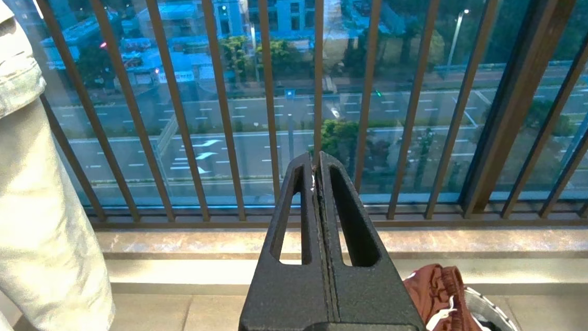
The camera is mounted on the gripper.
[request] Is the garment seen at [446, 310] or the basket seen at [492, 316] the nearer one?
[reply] the garment
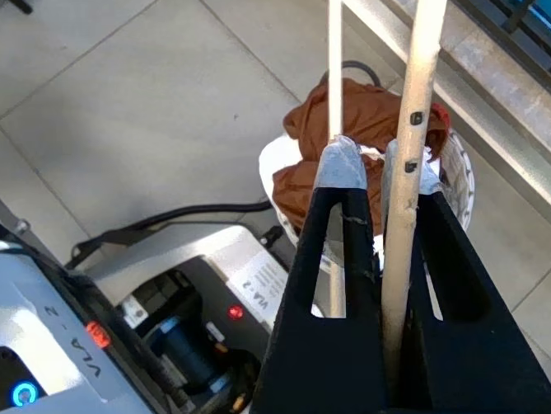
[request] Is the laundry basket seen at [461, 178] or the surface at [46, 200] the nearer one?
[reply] the laundry basket seen at [461, 178]
